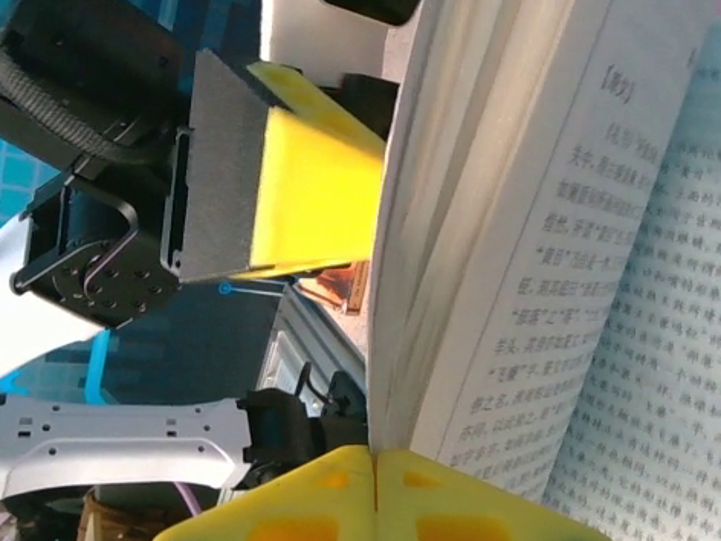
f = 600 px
Which has more distance from the camera: pixel 90,98 or pixel 80,477?
[A] pixel 90,98
[B] pixel 80,477
B
What's the depth of pixel 151,476 in this frame?
[A] 48 centimeters
[B] 22 centimeters
A
What is the range offset of pixel 8,477 behind pixel 32,124?
[A] 28 centimeters
[B] 19 centimeters
B
Give me the direct distance from pixel 280,104 to pixel 8,477.
[A] 21 centimeters
[B] 41 centimeters
B
Which is further into the scene, pixel 329,482 or pixel 280,104?
[A] pixel 329,482
[B] pixel 280,104
B
Length of the straight line joining pixel 80,477 and pixel 32,124?
[A] 32 centimeters
[B] 53 centimeters
A
Tell me the distance between pixel 329,482 and pixel 151,476.
[A] 74 centimeters
[B] 45 centimeters
B
